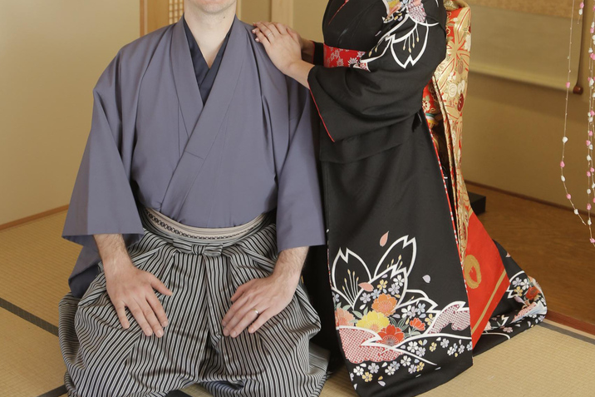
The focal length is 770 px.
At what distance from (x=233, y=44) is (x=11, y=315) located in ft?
3.97

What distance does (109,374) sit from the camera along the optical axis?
2.04 m

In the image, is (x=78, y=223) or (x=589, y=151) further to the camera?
(x=589, y=151)

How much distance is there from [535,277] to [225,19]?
1.66 m

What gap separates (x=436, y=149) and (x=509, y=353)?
28.1 inches

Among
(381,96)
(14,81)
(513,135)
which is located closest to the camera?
(381,96)

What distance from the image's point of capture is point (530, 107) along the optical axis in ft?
12.7

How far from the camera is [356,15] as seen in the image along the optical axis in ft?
7.10

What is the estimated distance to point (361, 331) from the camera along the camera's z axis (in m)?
2.23

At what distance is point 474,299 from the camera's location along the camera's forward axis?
2.42 m

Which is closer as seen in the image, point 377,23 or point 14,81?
point 377,23

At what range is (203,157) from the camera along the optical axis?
7.12ft

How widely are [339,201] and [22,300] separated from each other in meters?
1.24

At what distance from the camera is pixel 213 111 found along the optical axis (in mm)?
2172

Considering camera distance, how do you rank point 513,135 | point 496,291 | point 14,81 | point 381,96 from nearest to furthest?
point 381,96 → point 496,291 → point 14,81 → point 513,135

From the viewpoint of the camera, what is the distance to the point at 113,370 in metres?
2.04

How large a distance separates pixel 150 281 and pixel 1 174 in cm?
147

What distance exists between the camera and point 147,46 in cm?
227

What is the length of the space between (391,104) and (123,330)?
0.95 metres

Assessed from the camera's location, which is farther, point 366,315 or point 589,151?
point 589,151

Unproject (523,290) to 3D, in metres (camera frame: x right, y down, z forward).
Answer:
(0.78, 0.32, 2.67)

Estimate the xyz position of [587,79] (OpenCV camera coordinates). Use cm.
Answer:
(136, -56, 363)

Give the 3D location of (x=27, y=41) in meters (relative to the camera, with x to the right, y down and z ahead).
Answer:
(-1.15, -0.67, 3.28)
